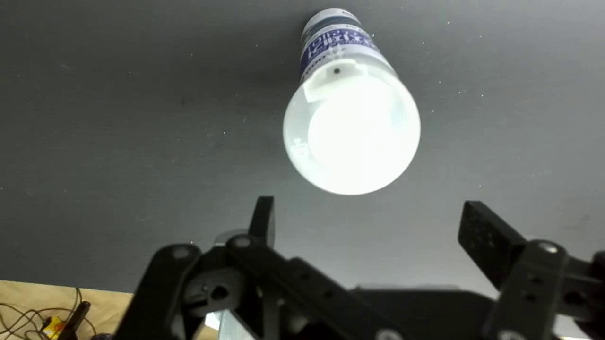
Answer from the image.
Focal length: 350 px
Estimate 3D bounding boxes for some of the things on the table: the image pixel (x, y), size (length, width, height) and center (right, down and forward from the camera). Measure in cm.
- white plastic bottle: [350, 126]; [5.8, 5.3, 22.7]; [2.2, -7.4, 24.4] cm

